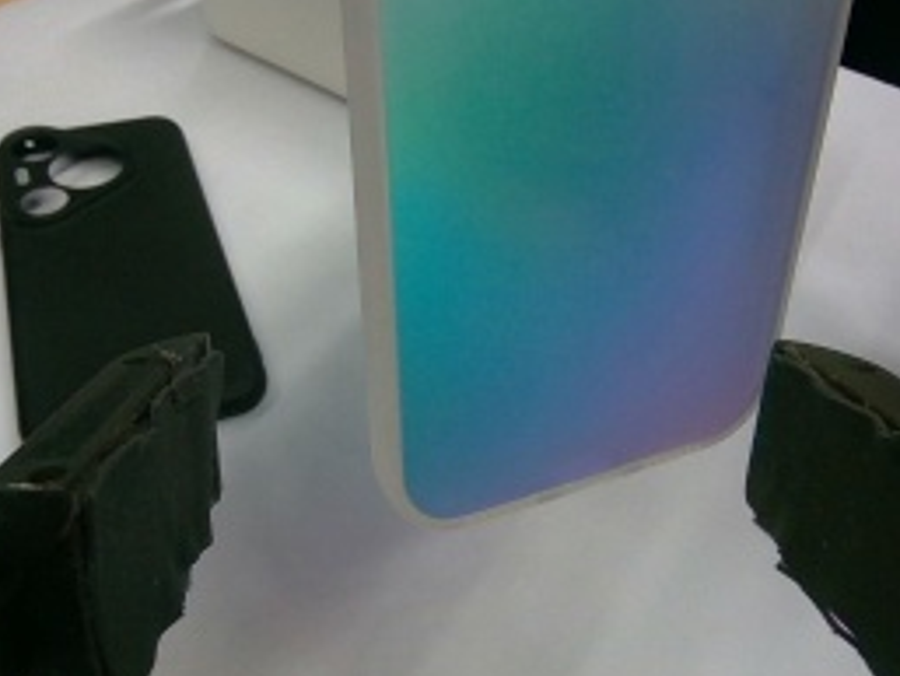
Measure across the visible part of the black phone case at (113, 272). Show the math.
True span ~ 7.5 cm
Endpoints: (8, 283), (224, 261)
Apparent span = sqrt((224 - 8)**2 + (283 - 261)**2) = 217 px
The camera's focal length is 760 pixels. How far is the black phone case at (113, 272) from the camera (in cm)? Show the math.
Depth = focal length * true span / apparent span = 760 * 7.5 / 217 = 26.3 cm
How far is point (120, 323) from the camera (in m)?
0.260
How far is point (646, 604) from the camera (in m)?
0.223
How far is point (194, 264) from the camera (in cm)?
28.0
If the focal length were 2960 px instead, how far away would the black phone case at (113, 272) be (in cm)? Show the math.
Depth = focal length * true span / apparent span = 2960 * 7.5 / 217 = 102.3 cm
